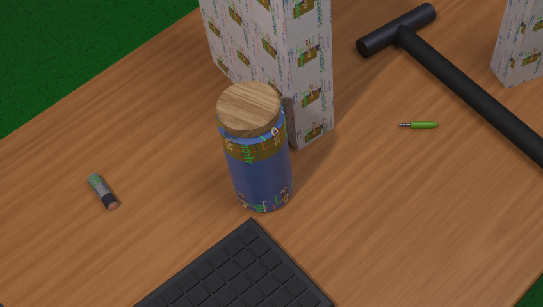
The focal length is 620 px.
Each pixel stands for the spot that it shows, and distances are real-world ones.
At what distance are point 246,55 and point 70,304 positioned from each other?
32.3cm

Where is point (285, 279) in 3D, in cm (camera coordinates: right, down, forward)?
(1.4, 12.3, 60.6)

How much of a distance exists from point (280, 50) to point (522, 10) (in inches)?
10.57

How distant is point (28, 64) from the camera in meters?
1.99

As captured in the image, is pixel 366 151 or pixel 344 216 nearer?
pixel 344 216

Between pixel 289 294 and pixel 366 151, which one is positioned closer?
pixel 289 294

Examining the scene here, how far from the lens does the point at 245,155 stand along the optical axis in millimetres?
581

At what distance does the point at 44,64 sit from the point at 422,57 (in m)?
1.54

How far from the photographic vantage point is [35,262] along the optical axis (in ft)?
2.18

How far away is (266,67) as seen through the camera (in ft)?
2.15

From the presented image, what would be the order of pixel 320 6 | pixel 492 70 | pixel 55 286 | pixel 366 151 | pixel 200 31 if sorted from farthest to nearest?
pixel 200 31, pixel 492 70, pixel 366 151, pixel 55 286, pixel 320 6

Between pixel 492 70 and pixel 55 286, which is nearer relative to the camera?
pixel 55 286

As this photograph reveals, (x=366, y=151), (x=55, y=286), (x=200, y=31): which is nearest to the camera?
(x=55, y=286)

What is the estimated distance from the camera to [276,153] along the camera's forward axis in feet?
1.95

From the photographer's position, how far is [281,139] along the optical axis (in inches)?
23.11

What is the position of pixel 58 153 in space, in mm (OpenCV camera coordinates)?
(-258, 0, 749)

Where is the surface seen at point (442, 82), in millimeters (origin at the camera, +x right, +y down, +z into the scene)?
(206, -86, 742)

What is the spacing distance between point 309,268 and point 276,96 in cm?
18.2

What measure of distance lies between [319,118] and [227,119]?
16.6 centimetres

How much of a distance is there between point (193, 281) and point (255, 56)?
245mm

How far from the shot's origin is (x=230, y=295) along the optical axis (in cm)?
60.2

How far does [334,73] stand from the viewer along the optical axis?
2.564 feet

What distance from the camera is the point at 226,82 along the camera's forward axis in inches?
31.13
